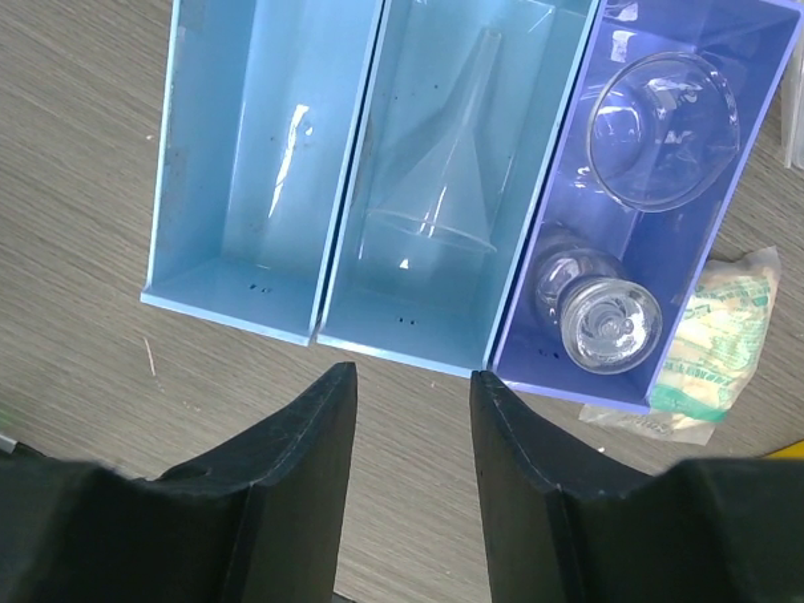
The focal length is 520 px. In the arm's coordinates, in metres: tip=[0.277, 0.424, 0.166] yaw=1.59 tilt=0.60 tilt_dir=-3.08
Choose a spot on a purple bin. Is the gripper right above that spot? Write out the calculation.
Purple bin: pixel (744, 39)
Going straight down, the gripper lands at: (422, 280)
Error right in the image ≈ 0.128 m
Error up in the image ≈ 0.112 m
Image right, in the arm's axes = (cos(yaw), sin(yaw)) = (cos(1.59), sin(1.59)) = (-0.019, 1.000)
Image up, in the arm's axes = (-sin(yaw), cos(yaw)) = (-1.000, -0.019)
Move = error right · image right + error up · image up = 0.128 · (-0.019, 1.000) + 0.112 · (-1.000, -0.019) = (-0.114, 0.126) m
New position = tip + move = (0.277, 0.424) + (-0.114, 0.126) = (0.163, 0.550) m
Length of the move = √((-0.114)² + 0.126²) = 0.170 m
Lined up (within 0.02 m)? 0.170 ≥ 0.02, so no
